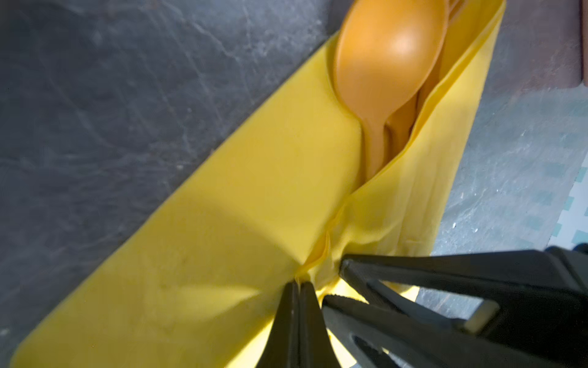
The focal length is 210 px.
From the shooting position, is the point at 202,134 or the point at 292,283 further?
the point at 292,283

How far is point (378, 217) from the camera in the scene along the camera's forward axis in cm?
9.7

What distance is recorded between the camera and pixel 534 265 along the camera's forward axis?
0.07 metres

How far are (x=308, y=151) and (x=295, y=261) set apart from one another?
0.05 meters

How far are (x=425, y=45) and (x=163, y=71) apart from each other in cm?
8.7

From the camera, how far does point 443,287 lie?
0.08 metres

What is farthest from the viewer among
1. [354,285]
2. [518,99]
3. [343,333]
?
[518,99]

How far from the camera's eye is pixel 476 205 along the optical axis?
18.1cm

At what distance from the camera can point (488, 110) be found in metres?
0.15

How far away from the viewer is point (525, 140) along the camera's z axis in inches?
7.85

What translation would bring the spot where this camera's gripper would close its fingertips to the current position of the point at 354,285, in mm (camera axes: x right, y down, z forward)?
(30, 1, 12)

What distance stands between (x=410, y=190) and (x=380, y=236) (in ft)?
0.08

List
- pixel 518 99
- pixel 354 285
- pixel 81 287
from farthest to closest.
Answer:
pixel 518 99
pixel 354 285
pixel 81 287

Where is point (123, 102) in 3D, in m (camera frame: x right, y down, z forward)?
(-0.044, -0.018, 0.051)

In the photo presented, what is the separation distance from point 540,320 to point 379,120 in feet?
0.28

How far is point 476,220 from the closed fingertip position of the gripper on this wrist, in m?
0.19

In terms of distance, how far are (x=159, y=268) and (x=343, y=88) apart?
0.271 ft

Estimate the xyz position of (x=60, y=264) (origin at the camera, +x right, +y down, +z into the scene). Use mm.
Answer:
(-62, 21, 54)

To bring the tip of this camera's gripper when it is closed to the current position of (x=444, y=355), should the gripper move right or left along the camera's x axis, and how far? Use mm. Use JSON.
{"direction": "right", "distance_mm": 42}

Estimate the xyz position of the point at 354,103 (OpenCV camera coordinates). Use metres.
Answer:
(0.021, -0.026, 0.078)

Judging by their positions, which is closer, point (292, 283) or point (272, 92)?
point (272, 92)

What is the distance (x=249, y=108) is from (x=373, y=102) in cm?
4.8

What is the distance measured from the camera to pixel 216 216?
0.07m

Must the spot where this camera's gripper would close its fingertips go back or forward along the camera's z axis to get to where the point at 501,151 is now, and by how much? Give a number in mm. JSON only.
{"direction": "forward", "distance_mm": 82}

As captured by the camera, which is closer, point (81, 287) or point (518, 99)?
point (81, 287)

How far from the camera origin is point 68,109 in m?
0.05

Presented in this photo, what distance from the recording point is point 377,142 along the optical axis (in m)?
0.09
